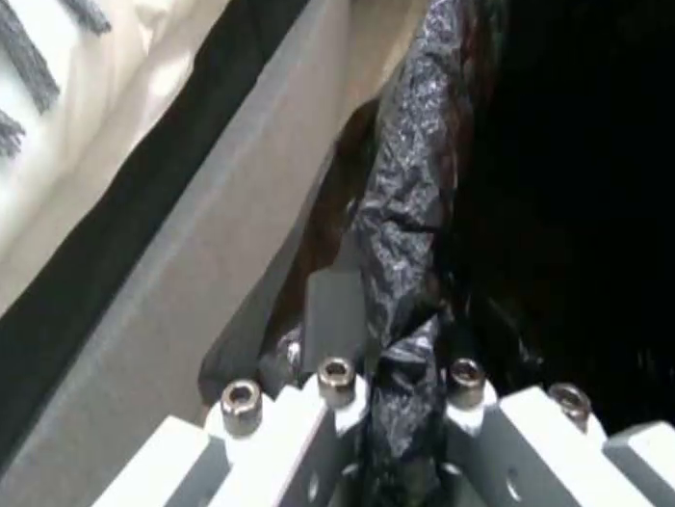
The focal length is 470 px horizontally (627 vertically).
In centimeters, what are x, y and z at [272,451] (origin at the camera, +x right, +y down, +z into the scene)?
(-1.1, 2.5, 7.7)

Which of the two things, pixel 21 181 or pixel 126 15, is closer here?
pixel 21 181

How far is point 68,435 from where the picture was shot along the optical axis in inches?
13.93

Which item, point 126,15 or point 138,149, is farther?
point 138,149

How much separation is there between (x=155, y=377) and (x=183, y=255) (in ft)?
0.290

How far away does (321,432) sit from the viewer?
8.5 cm

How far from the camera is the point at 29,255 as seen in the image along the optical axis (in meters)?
0.283

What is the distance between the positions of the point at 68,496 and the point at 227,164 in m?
0.271

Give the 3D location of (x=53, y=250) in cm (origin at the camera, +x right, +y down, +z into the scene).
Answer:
(-18.9, -0.2, 30.8)

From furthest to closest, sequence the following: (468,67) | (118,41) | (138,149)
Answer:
(138,149)
(118,41)
(468,67)

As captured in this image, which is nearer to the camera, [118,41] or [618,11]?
[618,11]

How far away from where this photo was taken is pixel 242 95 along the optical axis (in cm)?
54.2

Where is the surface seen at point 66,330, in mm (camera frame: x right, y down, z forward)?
(-200, 42, 343)

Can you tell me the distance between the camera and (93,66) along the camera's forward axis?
0.945 feet

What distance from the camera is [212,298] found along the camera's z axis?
49.6 cm

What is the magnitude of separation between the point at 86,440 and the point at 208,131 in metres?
0.245

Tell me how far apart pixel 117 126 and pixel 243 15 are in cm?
24.1

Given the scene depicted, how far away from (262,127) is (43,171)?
31.3 centimetres

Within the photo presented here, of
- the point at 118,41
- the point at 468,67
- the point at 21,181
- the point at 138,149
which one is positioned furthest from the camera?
the point at 138,149

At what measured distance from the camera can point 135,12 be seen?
12.84 inches

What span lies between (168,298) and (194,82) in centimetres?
15.8

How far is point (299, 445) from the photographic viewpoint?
0.079 meters

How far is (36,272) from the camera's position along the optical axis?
29.8cm
